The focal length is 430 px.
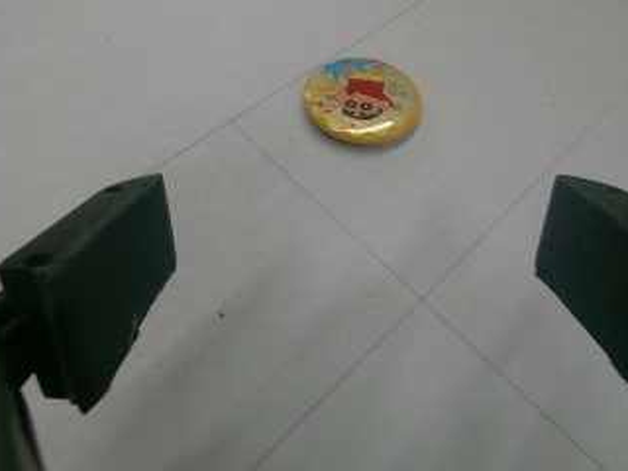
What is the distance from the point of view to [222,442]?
109 millimetres

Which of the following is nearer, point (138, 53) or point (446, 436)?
point (446, 436)

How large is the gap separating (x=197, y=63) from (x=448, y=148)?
0.10 meters

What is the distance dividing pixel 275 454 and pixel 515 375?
0.226ft

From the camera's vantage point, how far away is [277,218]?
14.0cm

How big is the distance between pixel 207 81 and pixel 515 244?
128 millimetres

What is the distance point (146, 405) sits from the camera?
0.11 meters

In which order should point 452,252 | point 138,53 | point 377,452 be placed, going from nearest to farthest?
point 377,452 < point 452,252 < point 138,53

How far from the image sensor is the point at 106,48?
0.17 metres

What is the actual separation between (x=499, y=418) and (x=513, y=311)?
0.03 m

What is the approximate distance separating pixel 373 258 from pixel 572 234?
70 mm

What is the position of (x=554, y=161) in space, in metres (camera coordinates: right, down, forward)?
(0.088, -0.027, 0.152)

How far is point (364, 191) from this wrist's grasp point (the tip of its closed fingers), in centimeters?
4.0

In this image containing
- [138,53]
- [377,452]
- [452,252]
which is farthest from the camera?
[138,53]

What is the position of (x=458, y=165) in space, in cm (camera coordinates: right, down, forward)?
(5.2, -2.5, 15.1)

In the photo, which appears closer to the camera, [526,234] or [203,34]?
[526,234]

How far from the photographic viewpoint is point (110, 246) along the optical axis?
0.07 meters

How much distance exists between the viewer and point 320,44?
0.583ft

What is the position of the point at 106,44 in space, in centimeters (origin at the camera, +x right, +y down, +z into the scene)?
(-8.4, -7.8, 17.6)

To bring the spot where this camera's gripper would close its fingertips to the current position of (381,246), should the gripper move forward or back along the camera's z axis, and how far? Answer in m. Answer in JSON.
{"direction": "forward", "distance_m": 0.028}

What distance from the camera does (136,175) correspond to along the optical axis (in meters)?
0.15

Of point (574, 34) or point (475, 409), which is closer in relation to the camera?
point (475, 409)

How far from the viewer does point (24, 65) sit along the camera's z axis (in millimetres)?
170

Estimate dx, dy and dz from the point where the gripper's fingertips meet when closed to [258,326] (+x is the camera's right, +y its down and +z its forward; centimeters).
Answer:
(-2.4, 3.1, 1.6)

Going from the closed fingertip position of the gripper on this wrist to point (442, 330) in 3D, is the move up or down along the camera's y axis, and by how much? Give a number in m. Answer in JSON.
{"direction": "down", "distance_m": 0.032}

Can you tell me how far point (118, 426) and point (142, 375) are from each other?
1.3 cm

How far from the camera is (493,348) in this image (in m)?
0.12
